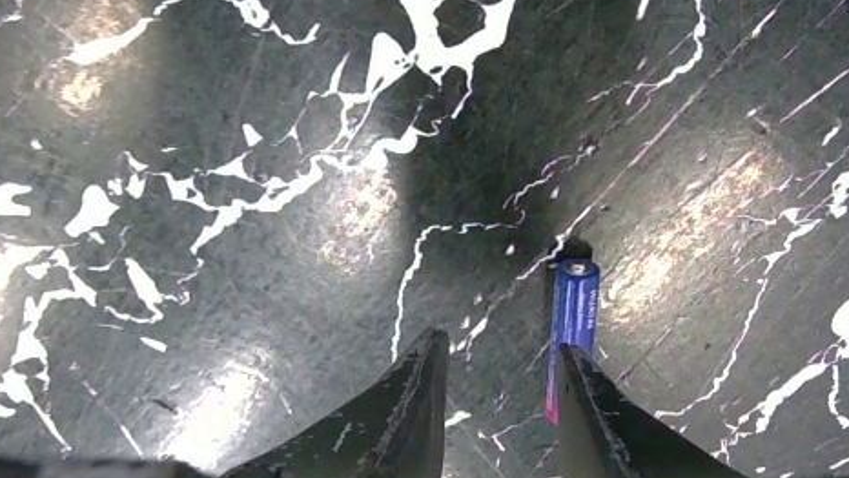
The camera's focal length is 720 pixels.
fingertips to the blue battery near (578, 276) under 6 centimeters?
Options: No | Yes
Yes
